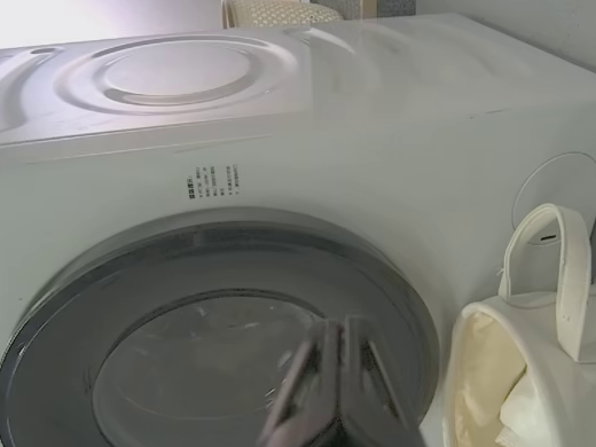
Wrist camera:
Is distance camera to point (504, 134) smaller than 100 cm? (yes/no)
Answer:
yes
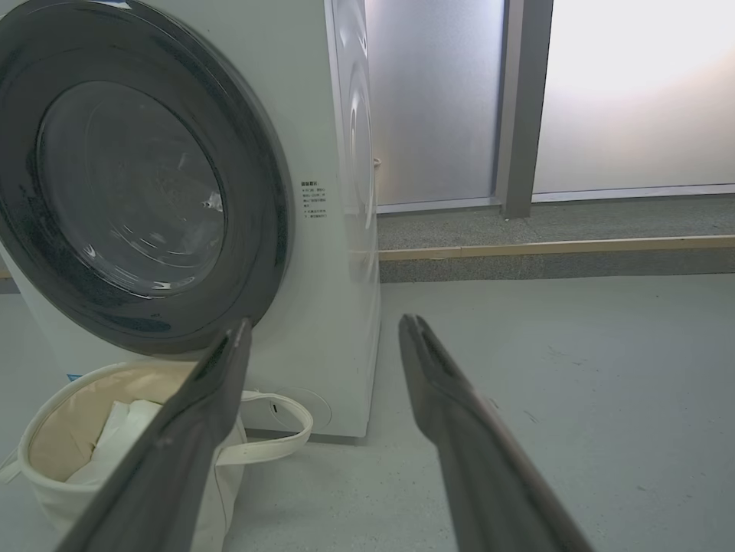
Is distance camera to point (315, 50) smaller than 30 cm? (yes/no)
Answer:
no
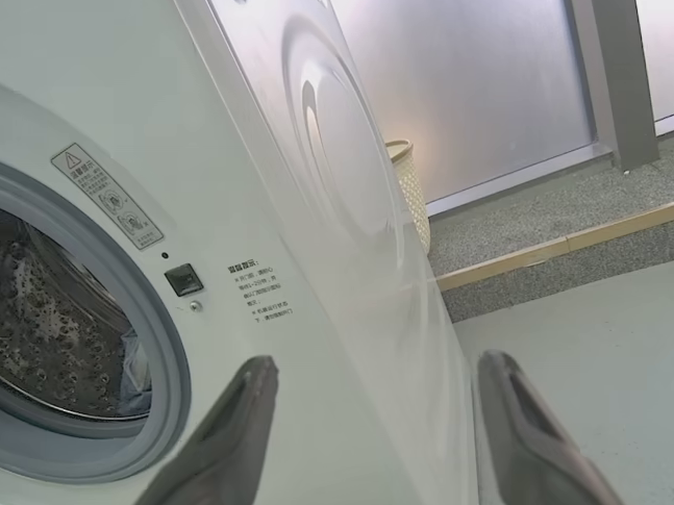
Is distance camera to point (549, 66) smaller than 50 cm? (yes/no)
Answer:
no
